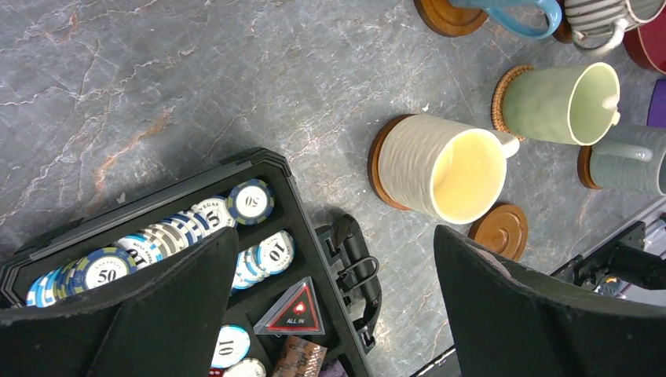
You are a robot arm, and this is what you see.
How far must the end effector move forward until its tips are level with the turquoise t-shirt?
I can't spot any turquoise t-shirt.
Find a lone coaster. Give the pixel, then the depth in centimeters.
503,229, 47.7 centimetres
